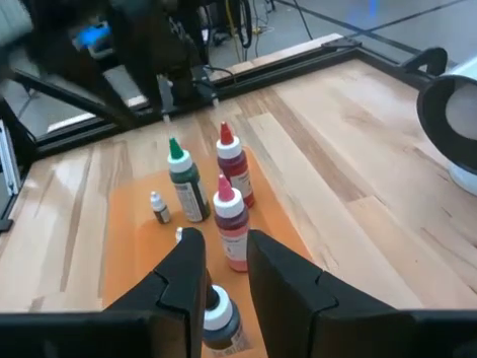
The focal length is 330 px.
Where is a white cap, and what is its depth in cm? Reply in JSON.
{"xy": [217, 315], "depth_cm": 22.2}
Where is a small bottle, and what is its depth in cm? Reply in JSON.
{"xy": [232, 158], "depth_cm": 37.9}
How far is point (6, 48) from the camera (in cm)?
18.7
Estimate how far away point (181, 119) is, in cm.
68.1
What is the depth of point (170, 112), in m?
0.68
